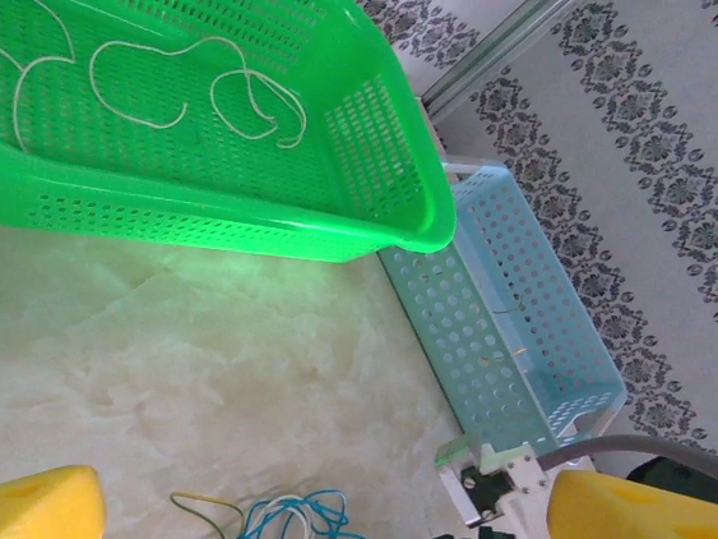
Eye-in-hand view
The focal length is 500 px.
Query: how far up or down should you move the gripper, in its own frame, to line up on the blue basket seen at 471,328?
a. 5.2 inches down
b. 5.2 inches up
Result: a.
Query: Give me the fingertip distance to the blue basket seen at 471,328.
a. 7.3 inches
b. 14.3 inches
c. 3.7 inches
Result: b.
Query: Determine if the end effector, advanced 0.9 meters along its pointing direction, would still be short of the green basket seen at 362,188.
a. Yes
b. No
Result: b.
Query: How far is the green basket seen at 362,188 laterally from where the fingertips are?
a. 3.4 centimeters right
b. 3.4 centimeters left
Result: a.
